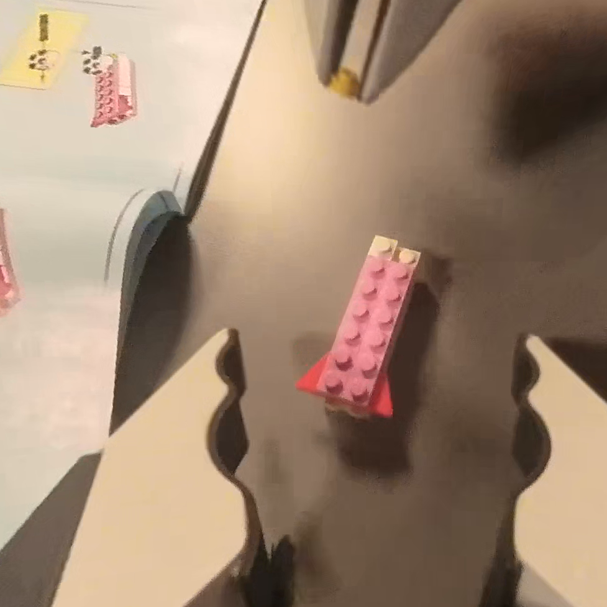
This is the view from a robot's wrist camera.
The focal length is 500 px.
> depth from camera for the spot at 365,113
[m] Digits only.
0.215
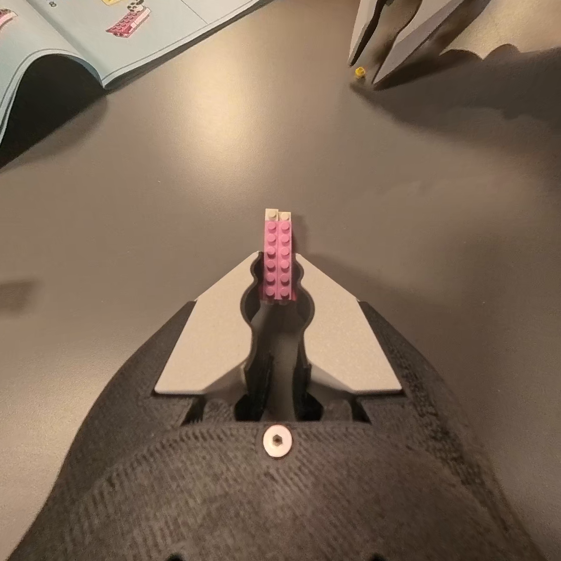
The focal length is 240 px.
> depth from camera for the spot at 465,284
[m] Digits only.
0.155
